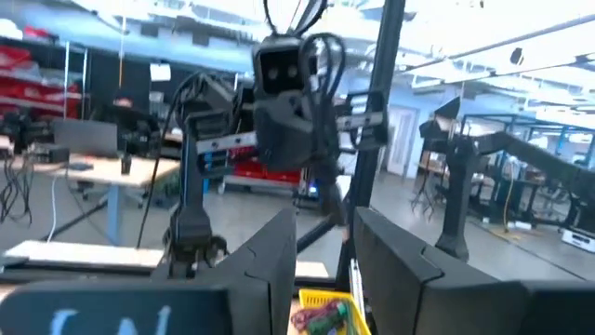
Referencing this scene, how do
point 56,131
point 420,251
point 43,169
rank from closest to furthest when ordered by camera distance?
point 420,251
point 43,169
point 56,131

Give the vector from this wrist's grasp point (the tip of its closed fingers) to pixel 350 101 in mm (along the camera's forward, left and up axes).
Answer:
(178, -39, 84)

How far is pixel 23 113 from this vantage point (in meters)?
1.801

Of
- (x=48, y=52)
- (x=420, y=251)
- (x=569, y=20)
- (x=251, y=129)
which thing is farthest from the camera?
(x=48, y=52)

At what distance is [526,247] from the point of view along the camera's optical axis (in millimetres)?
3983

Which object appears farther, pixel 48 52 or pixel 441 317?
pixel 48 52

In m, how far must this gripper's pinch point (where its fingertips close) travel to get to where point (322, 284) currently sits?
0.663

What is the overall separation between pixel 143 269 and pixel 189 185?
0.242 m

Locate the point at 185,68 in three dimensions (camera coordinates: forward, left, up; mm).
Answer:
(4617, 1766, 1567)

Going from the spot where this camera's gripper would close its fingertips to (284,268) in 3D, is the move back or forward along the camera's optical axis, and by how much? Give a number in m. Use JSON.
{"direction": "back", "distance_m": 0.035}

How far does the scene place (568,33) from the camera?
370.5 centimetres

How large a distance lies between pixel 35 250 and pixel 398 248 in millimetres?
893

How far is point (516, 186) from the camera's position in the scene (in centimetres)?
457.8

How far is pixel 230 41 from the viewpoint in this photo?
4754 millimetres

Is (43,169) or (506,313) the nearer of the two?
(506,313)

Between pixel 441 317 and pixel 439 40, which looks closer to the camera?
pixel 441 317

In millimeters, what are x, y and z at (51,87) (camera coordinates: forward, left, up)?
(4008, 3346, 1107)

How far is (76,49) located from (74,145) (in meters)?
3.082

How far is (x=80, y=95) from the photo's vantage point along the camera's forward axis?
4140 mm

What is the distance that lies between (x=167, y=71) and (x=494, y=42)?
15.550ft

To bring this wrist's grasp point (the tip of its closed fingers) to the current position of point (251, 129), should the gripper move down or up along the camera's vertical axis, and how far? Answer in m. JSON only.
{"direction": "up", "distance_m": 0.071}

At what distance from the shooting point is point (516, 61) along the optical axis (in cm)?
442.4

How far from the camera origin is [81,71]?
4.183 m

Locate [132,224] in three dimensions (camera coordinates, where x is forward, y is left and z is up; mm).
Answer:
(2233, 1251, -407)

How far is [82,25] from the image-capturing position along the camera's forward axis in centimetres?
423.9

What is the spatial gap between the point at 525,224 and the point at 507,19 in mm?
3020

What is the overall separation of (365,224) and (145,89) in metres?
5.088
